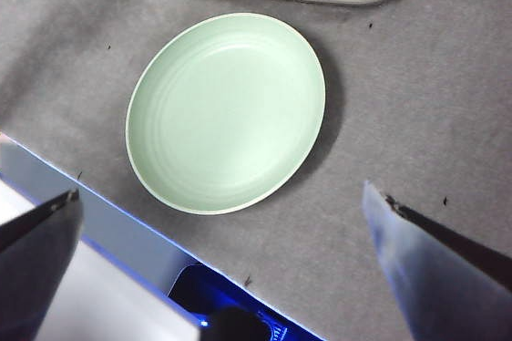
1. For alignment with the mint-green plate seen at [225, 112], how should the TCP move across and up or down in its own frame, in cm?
0.1 cm to the left, 6.2 cm down
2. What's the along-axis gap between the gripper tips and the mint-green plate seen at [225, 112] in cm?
about 25.4 cm
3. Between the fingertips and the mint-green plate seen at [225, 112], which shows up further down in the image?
the fingertips
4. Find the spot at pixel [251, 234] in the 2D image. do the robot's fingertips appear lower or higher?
higher
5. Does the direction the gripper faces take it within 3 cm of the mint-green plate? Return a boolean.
false
